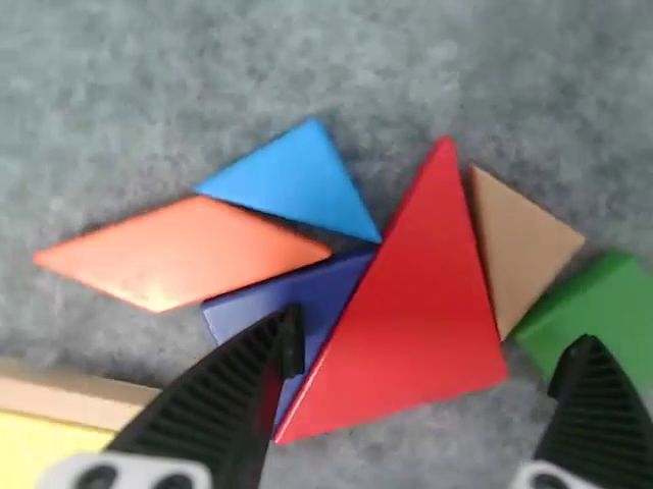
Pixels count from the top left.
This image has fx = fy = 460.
### How far from the point at <418, 424> is the point at <490, 435>? (Unit: centimeters) Digits only.
2.2

### How distant is the point at <143, 393> from the point at <526, 227>? (Unit: centimeters) Digits only.
11.4

### What is the distance between the camera and the point at <526, 227>? (Unit: centimeters) Digits only.
11.5

### I'm trying to tell which is farther from the camera, the point at <435, 450> or the point at <128, 122>.
point at <435, 450>

### So how far away from us is the point at <143, 393> in this picture? (Unit: centimeters) Digits only.
13.3

